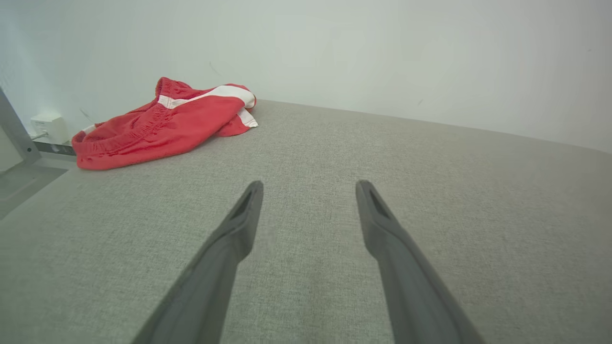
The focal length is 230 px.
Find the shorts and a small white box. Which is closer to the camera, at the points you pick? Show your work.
Shorts: at (162, 124), depth ~ 32.2 cm
Small white box: at (48, 127), depth ~ 71.4 cm
Compare the depths: 32.2 < 71.4
Closer to the camera: shorts
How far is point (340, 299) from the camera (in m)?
0.179
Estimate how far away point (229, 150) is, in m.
0.305
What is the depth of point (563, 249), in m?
0.221
